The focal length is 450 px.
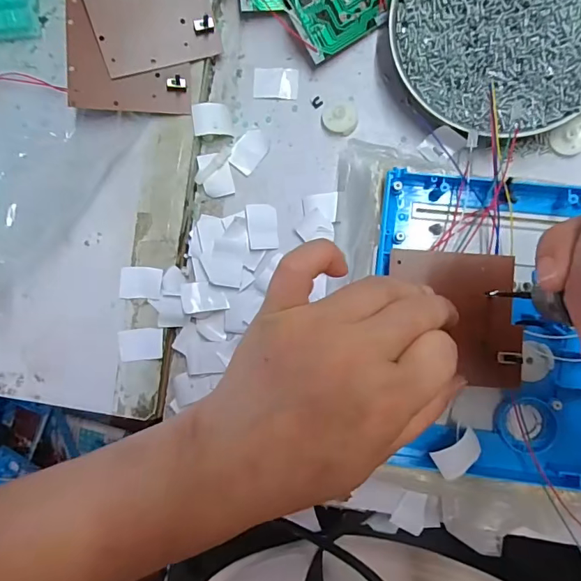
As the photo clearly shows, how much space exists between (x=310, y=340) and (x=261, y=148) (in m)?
0.163

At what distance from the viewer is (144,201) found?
0.960ft

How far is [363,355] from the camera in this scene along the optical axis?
7.09 inches

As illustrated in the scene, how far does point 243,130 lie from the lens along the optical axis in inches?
11.68

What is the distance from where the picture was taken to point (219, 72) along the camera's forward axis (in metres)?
0.298

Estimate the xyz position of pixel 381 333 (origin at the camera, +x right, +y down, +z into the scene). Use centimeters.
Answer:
(3.8, 1.8, 18.7)

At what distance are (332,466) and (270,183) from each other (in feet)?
0.609

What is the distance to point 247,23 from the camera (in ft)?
0.970

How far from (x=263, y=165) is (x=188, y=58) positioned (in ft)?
0.273

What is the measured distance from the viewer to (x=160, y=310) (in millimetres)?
287

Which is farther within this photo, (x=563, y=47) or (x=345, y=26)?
(x=345, y=26)

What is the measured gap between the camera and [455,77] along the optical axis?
0.268 m

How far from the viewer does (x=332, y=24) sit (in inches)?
10.94

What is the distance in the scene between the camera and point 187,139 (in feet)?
0.949

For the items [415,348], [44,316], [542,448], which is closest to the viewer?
[415,348]

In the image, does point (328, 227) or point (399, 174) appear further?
point (328, 227)

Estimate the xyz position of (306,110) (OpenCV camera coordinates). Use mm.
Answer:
(11, -120, 293)

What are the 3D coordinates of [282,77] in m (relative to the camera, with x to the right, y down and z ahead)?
(-0.005, -0.143, 0.295)

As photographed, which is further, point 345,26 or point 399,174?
point 345,26

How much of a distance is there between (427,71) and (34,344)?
0.309 meters

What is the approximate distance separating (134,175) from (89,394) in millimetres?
147

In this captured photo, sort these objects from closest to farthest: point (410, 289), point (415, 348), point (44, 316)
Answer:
point (415, 348)
point (410, 289)
point (44, 316)

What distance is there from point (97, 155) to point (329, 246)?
188 mm
